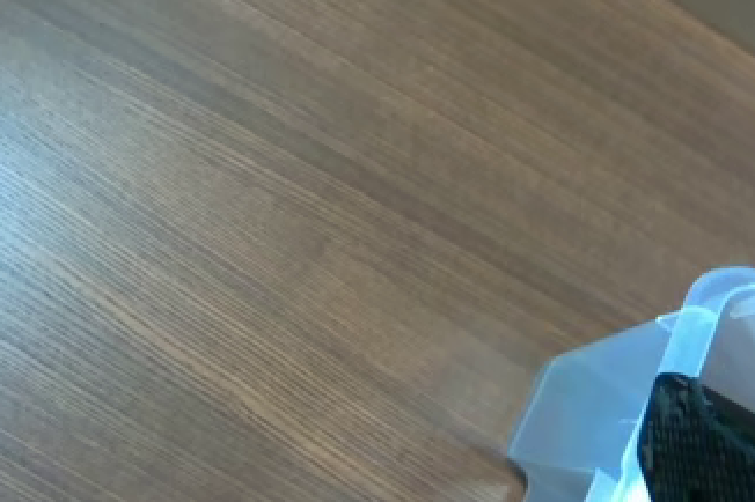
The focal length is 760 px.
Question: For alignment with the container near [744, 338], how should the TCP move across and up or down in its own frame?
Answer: 0.19 m right, then 0.13 m down

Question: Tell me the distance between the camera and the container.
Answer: 0.31 m

